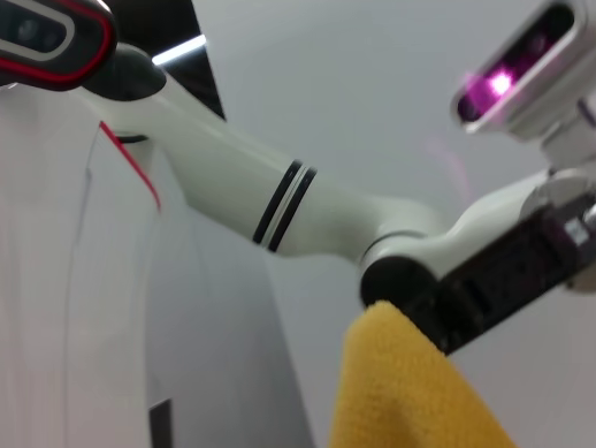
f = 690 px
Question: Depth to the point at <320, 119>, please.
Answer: 82.5 cm

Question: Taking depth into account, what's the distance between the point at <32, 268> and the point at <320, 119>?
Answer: 54.1 cm

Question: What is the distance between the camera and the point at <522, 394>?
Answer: 74.4 cm

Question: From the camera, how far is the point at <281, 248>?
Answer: 56.5 cm

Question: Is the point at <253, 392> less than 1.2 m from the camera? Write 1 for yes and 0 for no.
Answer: 0

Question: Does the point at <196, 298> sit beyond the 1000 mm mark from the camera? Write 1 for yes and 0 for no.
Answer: 1

